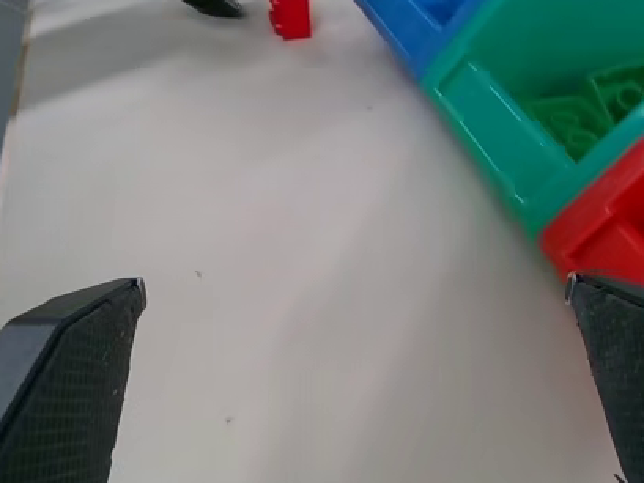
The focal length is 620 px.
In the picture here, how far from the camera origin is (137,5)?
460mm

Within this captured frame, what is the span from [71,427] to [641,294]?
0.075m

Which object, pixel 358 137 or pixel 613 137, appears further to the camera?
pixel 358 137

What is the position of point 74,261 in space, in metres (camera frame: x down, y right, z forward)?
(0.009, -0.106, 0.270)

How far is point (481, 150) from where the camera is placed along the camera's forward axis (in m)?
0.270

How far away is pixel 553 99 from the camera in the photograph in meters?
0.302

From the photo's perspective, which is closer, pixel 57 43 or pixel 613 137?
pixel 613 137

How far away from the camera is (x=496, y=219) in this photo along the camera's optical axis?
278 mm

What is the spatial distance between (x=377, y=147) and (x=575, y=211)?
12.4 centimetres

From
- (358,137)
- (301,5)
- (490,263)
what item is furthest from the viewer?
(301,5)

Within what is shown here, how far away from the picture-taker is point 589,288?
0.096m

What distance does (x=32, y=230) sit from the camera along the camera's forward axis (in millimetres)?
284

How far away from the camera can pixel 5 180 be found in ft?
1.016

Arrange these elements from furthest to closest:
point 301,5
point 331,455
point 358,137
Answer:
1. point 301,5
2. point 358,137
3. point 331,455

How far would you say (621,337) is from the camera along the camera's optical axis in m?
0.086

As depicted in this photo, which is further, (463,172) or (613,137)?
(463,172)

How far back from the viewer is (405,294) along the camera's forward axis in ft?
0.821

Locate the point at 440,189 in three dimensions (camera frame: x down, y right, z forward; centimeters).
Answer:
(-2.5, 5.6, 29.4)

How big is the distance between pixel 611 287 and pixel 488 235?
0.601ft

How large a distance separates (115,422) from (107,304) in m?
0.017

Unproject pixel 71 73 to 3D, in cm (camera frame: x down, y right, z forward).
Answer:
(-10.5, -15.5, 38.8)

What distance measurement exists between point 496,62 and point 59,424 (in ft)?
0.936

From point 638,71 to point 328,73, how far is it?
172mm
